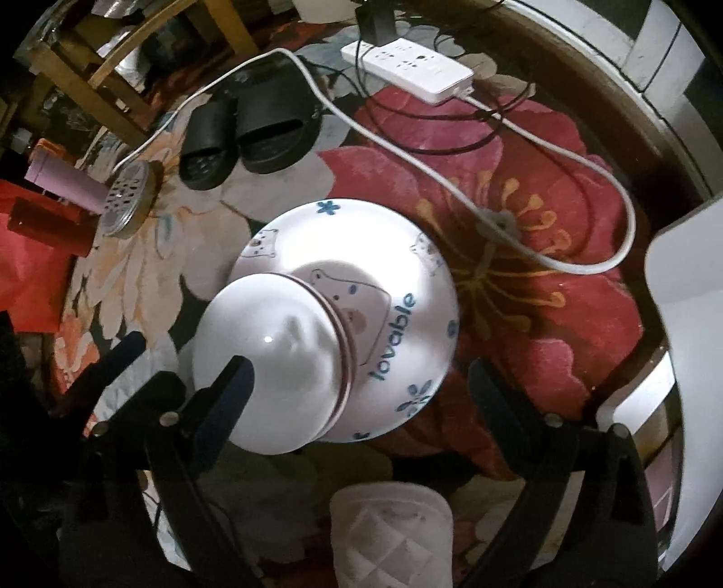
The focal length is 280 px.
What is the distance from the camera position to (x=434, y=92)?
0.259 meters

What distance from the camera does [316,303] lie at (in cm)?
15.0

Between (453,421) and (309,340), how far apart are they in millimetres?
162

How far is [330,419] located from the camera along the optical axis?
145mm

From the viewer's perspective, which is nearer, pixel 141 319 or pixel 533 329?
pixel 533 329

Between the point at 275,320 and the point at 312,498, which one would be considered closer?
the point at 275,320

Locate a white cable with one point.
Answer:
[519,131]

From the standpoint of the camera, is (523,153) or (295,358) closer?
(295,358)

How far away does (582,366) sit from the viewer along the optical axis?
202 mm

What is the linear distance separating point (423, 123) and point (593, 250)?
24.7 centimetres

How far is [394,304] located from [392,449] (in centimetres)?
13.7

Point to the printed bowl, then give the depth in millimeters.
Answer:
(397, 281), 221 millimeters

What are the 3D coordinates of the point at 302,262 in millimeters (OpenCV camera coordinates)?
(-47, -23, 241)

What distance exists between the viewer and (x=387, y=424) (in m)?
0.177

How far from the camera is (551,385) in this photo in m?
0.207

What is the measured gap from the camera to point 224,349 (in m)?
0.166

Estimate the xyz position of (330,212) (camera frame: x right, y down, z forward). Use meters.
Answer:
(-0.021, -0.062, 0.220)

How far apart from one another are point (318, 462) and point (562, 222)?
14.01 inches

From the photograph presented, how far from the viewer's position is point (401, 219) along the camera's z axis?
0.647ft
